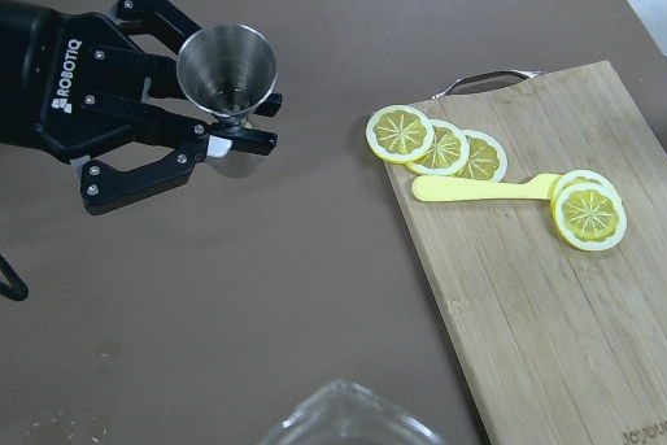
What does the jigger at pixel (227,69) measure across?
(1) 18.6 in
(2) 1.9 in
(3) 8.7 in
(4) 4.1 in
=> (2)
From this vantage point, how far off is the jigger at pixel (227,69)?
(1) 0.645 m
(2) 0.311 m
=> (2)
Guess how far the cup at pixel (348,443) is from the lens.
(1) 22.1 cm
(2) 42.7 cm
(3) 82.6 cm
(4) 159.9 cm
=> (2)
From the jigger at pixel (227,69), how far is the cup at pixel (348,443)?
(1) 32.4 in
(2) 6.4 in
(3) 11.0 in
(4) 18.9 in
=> (3)
